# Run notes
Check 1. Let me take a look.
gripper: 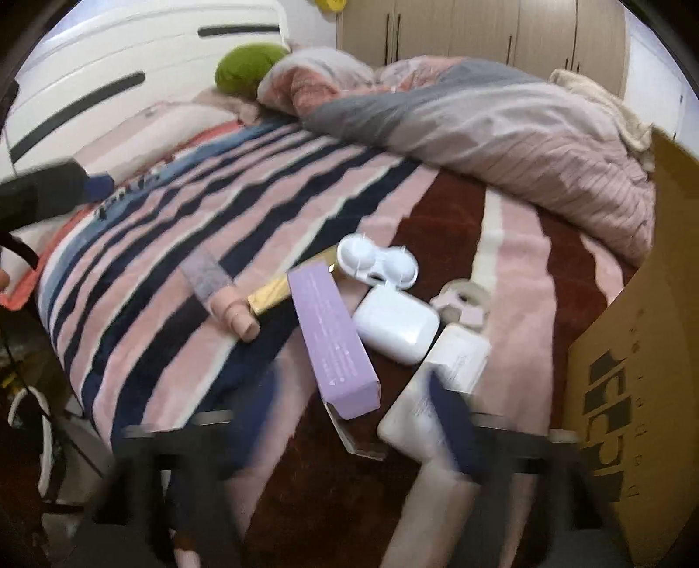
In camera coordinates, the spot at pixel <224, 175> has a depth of 34.2 cm.
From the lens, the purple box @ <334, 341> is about 12.2 cm away.
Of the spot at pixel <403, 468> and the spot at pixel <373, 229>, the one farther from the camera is the spot at pixel <373, 229>.
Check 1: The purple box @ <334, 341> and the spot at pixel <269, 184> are 27.1 cm apart.
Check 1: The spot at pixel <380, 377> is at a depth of 15.5 cm.
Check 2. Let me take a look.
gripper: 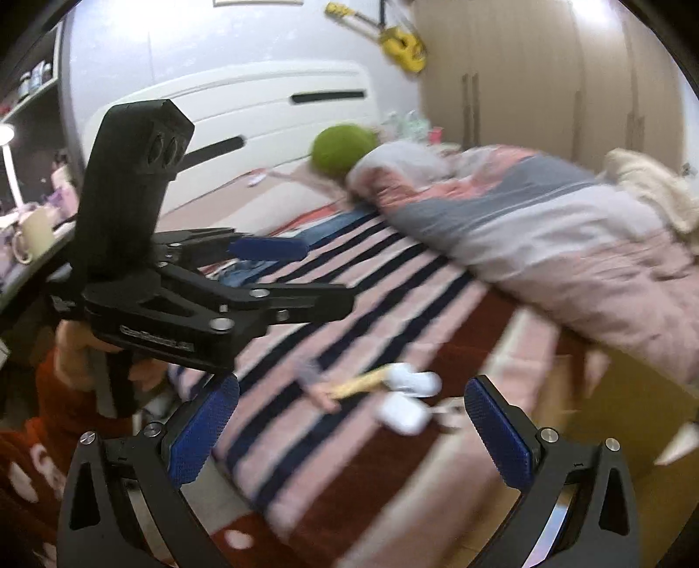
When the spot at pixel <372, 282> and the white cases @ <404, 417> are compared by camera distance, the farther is the spot at pixel <372, 282>.
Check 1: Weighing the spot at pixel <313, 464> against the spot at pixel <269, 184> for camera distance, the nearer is the spot at pixel <313, 464>.
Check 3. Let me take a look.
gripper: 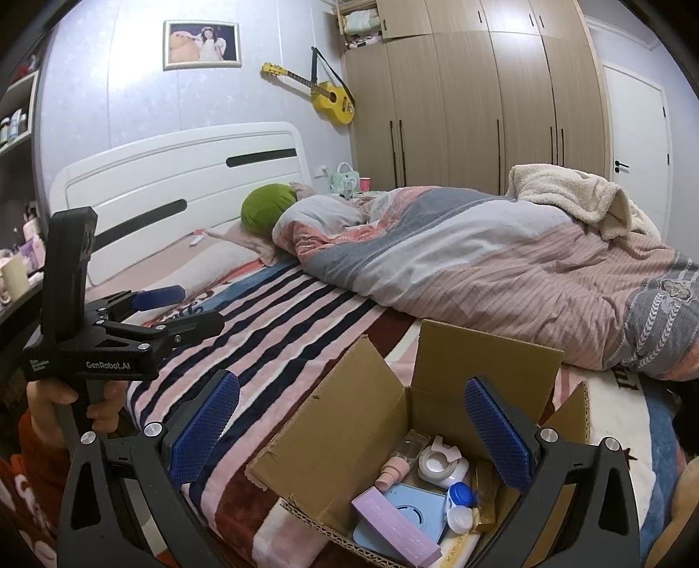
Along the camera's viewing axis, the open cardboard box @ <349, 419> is 19.7 cm out.
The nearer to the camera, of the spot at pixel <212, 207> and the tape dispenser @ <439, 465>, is the tape dispenser @ <439, 465>.
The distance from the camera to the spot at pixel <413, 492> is 21.1 cm.
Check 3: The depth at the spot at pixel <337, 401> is 19.4 cm.
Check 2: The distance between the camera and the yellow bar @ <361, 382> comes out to 32.3 cm.
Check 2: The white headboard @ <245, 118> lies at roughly 84.3 cm from the camera.
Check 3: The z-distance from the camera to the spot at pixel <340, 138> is 199.1 cm.
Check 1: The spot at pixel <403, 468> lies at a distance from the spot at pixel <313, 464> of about 4.8 cm.
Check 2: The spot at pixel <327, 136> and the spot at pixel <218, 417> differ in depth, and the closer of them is the spot at pixel <218, 417>.
